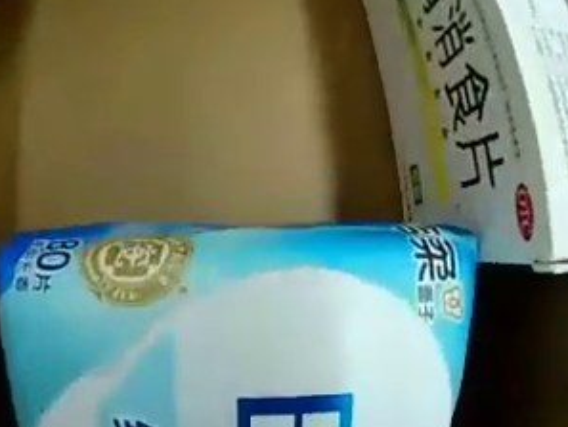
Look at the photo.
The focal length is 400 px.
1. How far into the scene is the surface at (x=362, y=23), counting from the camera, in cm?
12.5 cm
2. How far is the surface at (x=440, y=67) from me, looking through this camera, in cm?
8.6 cm
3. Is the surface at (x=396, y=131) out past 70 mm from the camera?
yes
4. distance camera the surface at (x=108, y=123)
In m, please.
0.110 m
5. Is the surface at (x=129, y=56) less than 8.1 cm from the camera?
no
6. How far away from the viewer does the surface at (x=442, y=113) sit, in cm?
8.9 cm
